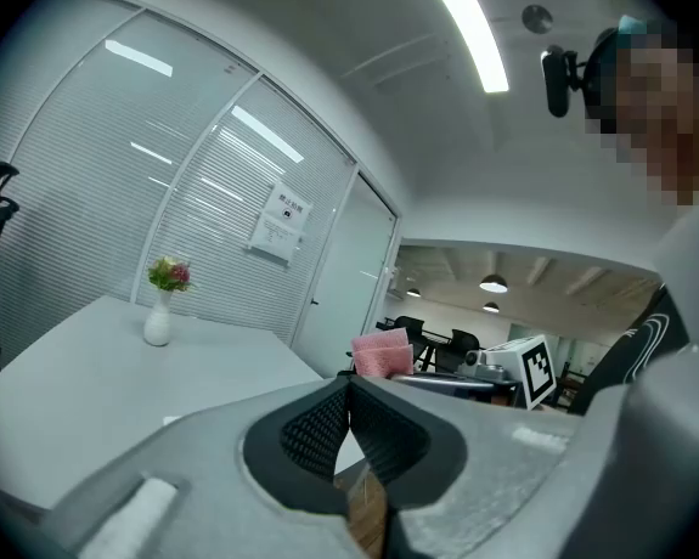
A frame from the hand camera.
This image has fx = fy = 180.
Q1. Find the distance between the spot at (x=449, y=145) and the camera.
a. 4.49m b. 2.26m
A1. b

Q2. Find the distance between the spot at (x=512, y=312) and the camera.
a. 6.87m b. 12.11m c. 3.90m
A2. c

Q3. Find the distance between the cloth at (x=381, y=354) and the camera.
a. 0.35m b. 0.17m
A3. b

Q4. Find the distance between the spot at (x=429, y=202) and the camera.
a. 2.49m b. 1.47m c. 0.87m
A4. a

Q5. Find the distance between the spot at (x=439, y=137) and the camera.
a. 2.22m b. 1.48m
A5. a

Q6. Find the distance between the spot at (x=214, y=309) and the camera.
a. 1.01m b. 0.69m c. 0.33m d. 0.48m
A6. a

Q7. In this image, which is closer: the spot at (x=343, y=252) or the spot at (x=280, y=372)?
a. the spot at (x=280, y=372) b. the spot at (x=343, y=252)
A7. a

